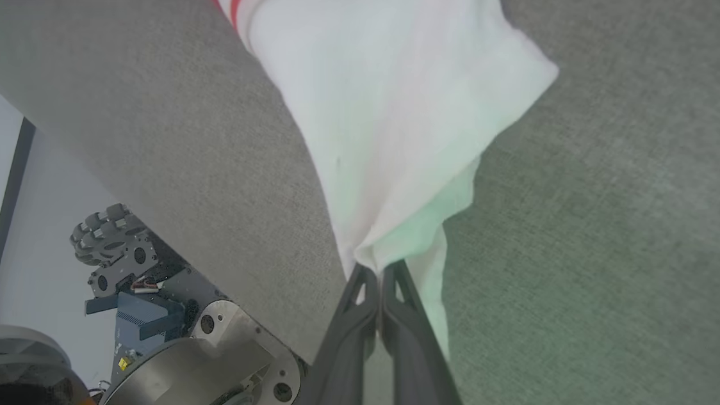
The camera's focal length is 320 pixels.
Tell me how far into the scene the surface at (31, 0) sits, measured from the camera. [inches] The surface at (31, 0) sits about 9.0 in away.
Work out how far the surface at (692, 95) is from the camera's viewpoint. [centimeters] The depth is 9.0 cm.
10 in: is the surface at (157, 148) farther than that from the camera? No.
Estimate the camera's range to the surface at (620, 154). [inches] Looks like 3.9 in.
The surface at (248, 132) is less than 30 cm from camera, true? Yes.
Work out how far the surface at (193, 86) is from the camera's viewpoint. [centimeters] The depth is 16.6 cm.
